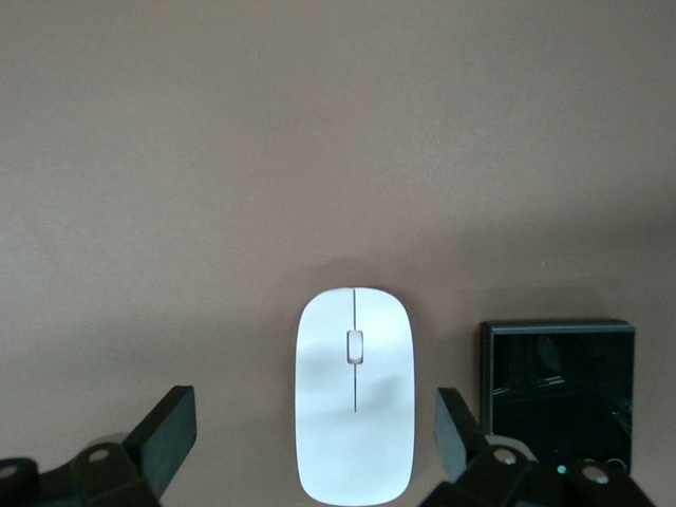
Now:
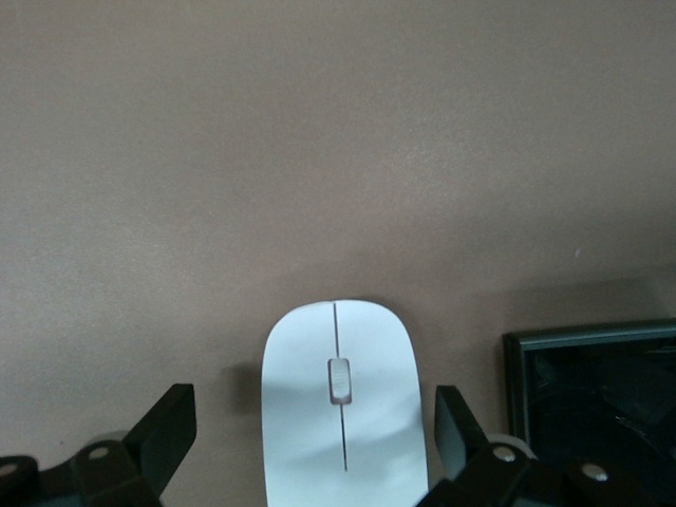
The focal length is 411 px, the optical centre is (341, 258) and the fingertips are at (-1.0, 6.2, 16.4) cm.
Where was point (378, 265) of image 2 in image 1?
[389, 262]
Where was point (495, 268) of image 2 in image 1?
[479, 271]
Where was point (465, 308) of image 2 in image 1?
[453, 301]
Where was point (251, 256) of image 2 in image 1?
[291, 249]
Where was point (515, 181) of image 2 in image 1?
[500, 201]
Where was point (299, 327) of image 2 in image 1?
[326, 306]
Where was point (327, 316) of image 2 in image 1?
[348, 299]
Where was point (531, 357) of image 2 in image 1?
[499, 340]
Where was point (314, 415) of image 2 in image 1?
[334, 372]
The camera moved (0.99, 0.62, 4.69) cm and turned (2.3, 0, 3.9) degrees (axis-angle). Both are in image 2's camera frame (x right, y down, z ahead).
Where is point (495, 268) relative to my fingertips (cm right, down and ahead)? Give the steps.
In image 1: (479, 271)
Lens distortion: small
Corrected for the turn = (479, 271) rotated by (-2.3, 0, -3.9) degrees = (480, 278)
Disparity in x = 480 - 495 = -15 px
Pixels from centre = 480 - 341 = 139 px
Depth = (focal length * move right - pixels from centre * move ahead) / disparity = (411 * 0.99 - 139 * 4.69) / (-15) = (406.89 - 651.91) / (-15) = -245.02 / (-15) = 16.3 cm
Right of the camera = (x - centre x) * depth / focal length = (495 - 341) * 16.3 / 411 = 6.1 cm
Down from the camera = (y - centre y) * depth / focal length = (268 - 258) * 16.3 / 411 = 0.4 cm
From the fingertips = (right, down, depth) - fingertips = (6.1, 0.4, 16.3) - (-1.0, 6.2, 16.4) = (7.1, -5.8, -0.1) cm
Would the fingertips close on that exact spot? no
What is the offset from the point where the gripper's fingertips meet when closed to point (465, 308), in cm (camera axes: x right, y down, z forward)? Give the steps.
In image 1: (453, 301)
Lens distortion: small
Corrected for the turn = (453, 301) rotated by (-2.3, 0, -3.9) degrees = (457, 310)
Disparity in x = 457 - 465 = -8 px, too small to triangulate
Depth by eye: about 16.1 cm
Right of the camera = (x - centre x) * depth / focal length = (465 - 341) * 16.1 / 411 = 4.9 cm
Down from the camera = (y - centre y) * depth / focal length = (308 - 258) * 16.1 / 411 = 2.0 cm
From the fingertips = (right, down, depth) - fingertips = (4.9, 2.0, 16.1) - (-1.0, 6.2, 16.4) = (5.9, -4.2, -0.3) cm
Would the fingertips close on that exact spot? no
